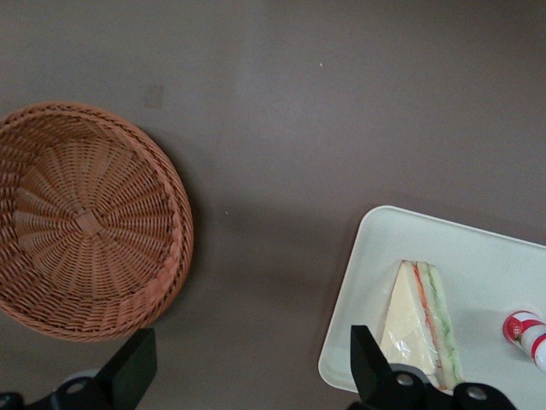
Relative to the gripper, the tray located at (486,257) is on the right.
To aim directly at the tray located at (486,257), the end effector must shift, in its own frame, down.
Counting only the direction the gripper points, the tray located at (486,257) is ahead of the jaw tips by 26.3 centimeters.
